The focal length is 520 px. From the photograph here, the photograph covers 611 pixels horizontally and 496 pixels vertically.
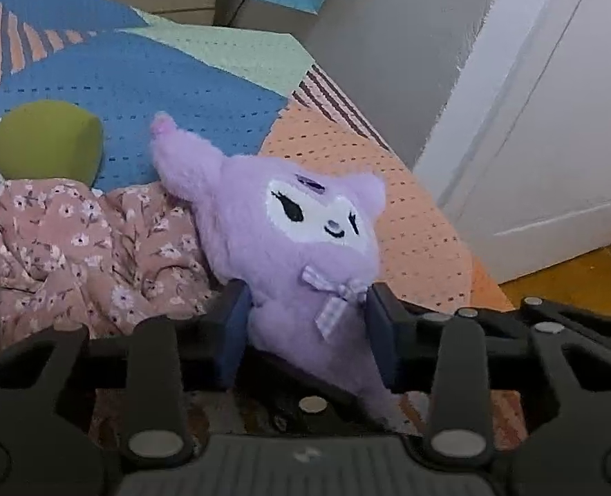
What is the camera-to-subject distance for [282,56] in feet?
1.077

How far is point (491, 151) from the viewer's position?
693 millimetres

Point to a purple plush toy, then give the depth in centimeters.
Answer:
[298, 225], 16.9 centimeters

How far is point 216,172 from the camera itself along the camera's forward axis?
171mm

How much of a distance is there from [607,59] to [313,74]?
56.8 cm

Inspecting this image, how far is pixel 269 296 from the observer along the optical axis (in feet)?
0.514

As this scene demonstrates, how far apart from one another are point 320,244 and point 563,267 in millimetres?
1286

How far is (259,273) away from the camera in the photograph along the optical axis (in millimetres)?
158

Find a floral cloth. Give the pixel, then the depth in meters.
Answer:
[84, 246], 0.152 meters

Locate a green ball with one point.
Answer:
[46,146]

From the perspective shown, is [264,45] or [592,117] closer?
[264,45]

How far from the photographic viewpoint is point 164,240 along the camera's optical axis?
0.535ft

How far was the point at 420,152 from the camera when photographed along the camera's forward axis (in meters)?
0.636

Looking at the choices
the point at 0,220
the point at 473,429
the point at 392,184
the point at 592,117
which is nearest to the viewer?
the point at 473,429

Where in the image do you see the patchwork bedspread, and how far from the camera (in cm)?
(133, 80), 25.0 cm

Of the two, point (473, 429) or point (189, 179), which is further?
point (189, 179)

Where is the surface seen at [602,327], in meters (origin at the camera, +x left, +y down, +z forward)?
(-0.101, 0.030, 0.155)

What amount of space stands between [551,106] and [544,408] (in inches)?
27.84

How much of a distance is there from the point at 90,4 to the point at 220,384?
1.169ft

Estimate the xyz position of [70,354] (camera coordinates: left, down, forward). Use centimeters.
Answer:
(4.1, 2.0, 8.3)

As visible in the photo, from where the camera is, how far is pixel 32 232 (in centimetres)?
14.9
